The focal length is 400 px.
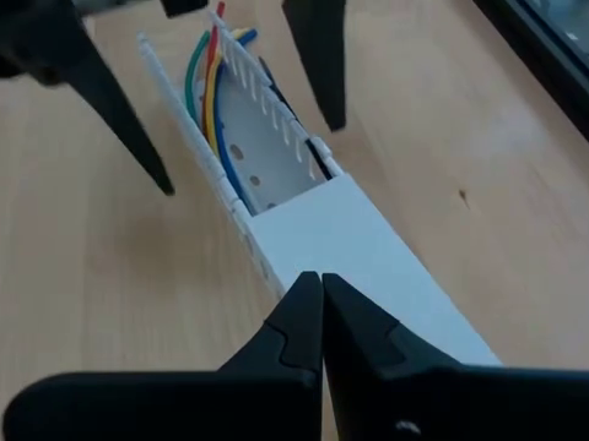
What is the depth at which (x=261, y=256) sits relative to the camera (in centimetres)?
16.5

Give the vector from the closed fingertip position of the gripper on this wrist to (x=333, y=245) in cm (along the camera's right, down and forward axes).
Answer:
(0.9, -0.9, 4.9)

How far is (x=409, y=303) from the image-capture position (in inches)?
5.73

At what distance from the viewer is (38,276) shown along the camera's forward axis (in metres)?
0.207

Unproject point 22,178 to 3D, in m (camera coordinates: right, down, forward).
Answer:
(-0.169, -0.026, 0.242)

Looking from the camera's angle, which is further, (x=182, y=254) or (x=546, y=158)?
(x=546, y=158)

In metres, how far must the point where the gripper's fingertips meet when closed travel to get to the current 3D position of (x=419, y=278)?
0.057

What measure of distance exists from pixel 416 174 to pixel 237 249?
113 millimetres

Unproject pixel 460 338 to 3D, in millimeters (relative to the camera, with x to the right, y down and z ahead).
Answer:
(56, 40, 138)

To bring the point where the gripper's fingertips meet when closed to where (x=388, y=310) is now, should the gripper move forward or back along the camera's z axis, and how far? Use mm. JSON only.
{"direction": "forward", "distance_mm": 35}

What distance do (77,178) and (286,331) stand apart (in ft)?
0.722

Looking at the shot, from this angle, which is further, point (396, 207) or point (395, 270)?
point (396, 207)

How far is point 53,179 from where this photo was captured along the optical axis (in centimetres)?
24.1

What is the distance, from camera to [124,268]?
0.209 m

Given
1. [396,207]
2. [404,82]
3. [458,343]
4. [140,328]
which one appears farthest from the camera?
[404,82]

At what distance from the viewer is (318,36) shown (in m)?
0.170

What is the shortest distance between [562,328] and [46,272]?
0.261 meters

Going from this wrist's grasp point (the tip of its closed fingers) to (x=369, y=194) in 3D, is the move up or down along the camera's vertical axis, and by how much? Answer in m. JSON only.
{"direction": "up", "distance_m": 0.034}

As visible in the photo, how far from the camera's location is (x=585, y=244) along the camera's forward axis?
21.4 centimetres

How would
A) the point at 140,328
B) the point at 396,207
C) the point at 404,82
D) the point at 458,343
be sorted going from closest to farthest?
the point at 458,343 → the point at 140,328 → the point at 396,207 → the point at 404,82

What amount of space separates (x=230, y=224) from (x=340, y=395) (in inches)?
6.00

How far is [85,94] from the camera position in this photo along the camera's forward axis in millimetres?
148

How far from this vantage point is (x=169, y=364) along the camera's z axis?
18.4 centimetres

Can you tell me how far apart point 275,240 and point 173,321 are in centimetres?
7.5

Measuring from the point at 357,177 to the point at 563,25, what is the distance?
21.8cm

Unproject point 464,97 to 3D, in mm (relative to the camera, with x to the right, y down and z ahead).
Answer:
(113, -82, 271)
